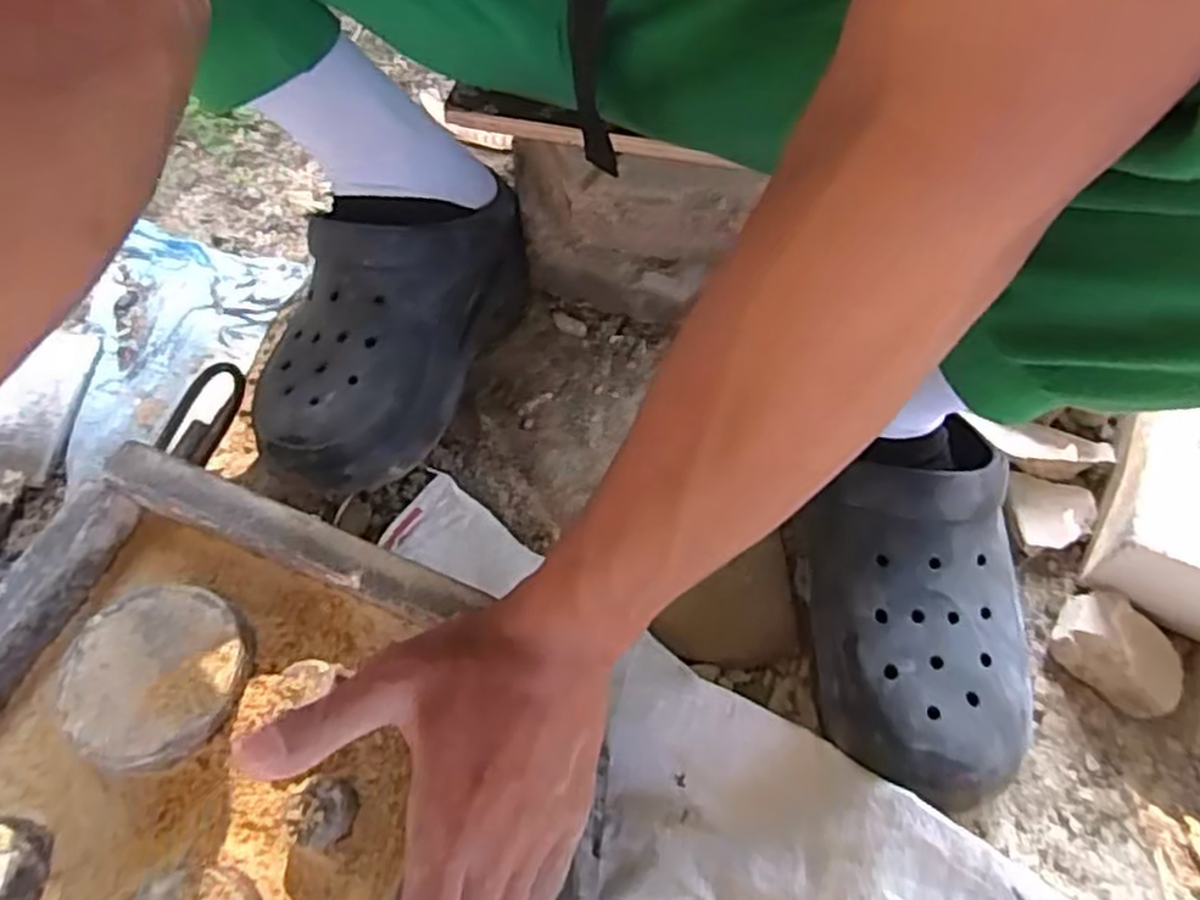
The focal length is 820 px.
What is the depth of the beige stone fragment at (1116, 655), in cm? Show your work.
Edges: (1059, 610), (1180, 700)
Physical size ~ 8.7 cm
Apparent size = sqrt((1180 - 1059)**2 + (700 - 610)**2) = 151 px
Distance from the camera = focal length * physical size / apparent size = 820 * 8.7 / 151 = 47.2 cm
